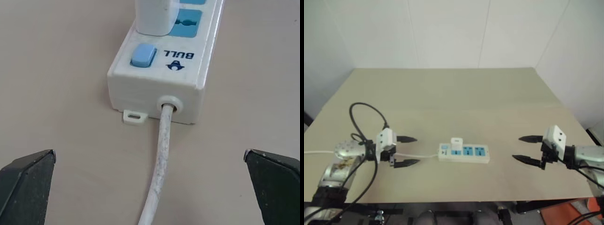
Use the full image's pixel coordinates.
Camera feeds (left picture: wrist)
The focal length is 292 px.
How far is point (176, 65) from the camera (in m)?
0.165
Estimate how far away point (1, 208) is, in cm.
6.3
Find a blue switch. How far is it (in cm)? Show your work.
Pixel: (143, 55)
Endpoints: (133, 52), (153, 58)
Span in pixels = √((153 − 133)² + (58 − 52)²) = 21 px
Actual span ≈ 1.2 cm
Distance from the camera = focal length × actual span ÷ span in pixels = 292 × 1.2 ÷ 21 = 16.7 cm
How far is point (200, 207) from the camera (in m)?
0.144
